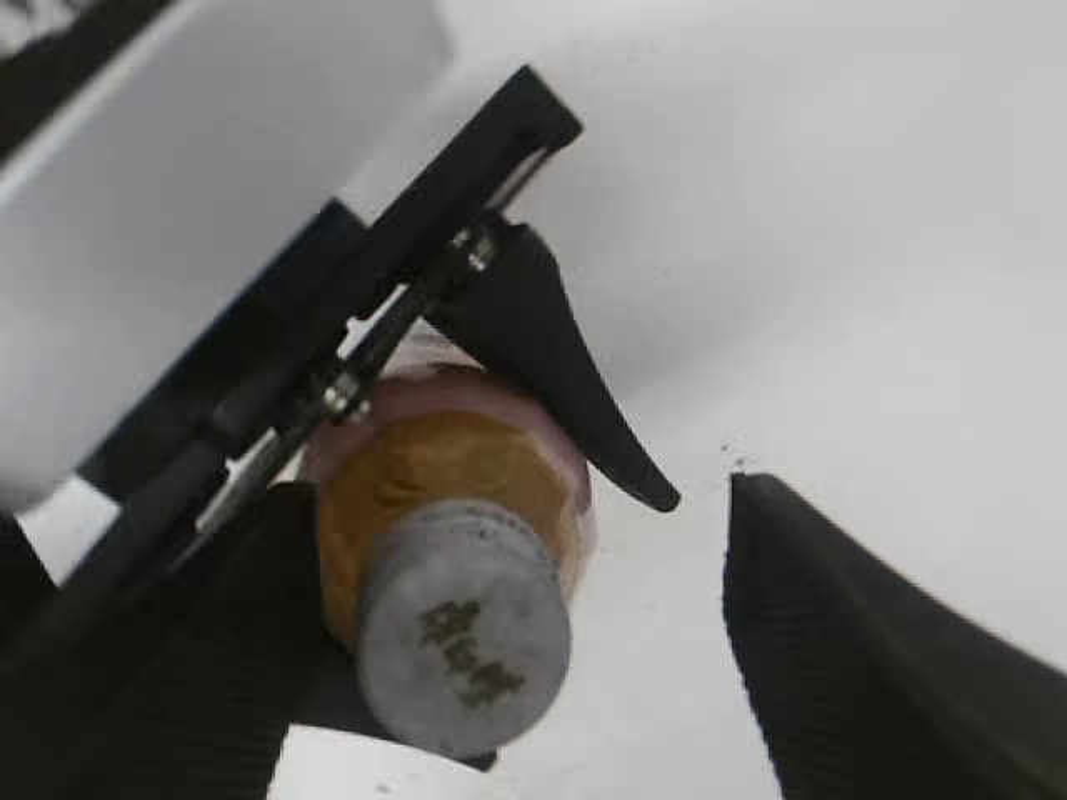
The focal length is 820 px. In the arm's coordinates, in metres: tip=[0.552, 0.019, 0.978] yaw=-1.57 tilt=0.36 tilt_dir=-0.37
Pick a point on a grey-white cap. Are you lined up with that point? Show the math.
Grey-white cap: at (464, 625)
Where the gripper would land: (529, 540)
Error right in the image ≈ -0.012 m
Error up in the image ≈ -0.004 m
Image right, in the arm's axes = (cos(yaw), sin(yaw)) = (cos(-1.57), sin(-1.57)) = (0.001, -1.000)
Image up, in the arm's axes = (-sin(yaw), cos(yaw)) = (1.000, 0.001)
Move = error right * image right + error up * image up = -0.012 * (0.001, -1.000) + (-0.004) * (1.000, 0.001) = (-0.004, 0.012) m
Target = tip + move = (0.552, 0.019) + (-0.004, 0.012) = (0.548, 0.031) m
Length of the move = sqrt((-0.004)^2 + 0.012^2) = 0.013 m
Lined up (within 0.02 m)? 0.013 < 0.02, so yes
